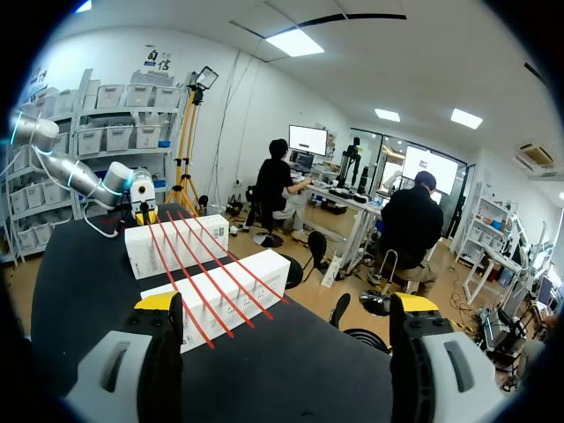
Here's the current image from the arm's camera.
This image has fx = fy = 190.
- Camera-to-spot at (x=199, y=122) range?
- 2.13 m.
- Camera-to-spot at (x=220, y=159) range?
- 2.65 m.
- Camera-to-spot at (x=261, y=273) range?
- 0.31 m.
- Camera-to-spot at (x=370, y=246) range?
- 2.52 m.
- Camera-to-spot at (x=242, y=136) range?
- 2.79 m.
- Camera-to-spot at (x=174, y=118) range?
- 1.70 m.
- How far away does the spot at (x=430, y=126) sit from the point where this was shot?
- 2.95 m.
